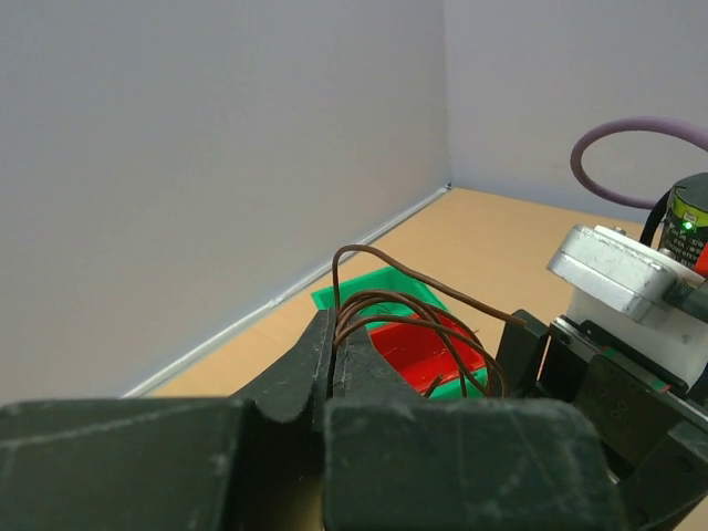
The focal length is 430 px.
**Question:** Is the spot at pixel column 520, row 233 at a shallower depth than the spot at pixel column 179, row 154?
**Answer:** Nope

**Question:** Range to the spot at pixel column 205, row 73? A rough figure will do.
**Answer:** Roughly 23 inches

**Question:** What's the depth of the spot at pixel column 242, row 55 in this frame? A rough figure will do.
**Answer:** Roughly 24 inches

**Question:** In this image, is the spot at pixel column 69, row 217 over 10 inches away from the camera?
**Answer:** Yep

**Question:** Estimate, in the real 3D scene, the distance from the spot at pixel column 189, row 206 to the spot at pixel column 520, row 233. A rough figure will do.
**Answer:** Roughly 23 inches

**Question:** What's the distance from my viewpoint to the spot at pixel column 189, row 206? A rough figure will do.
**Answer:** Roughly 25 inches

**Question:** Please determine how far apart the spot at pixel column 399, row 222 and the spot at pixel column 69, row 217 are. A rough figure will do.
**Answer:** Roughly 24 inches

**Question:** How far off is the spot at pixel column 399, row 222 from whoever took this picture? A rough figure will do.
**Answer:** Roughly 37 inches

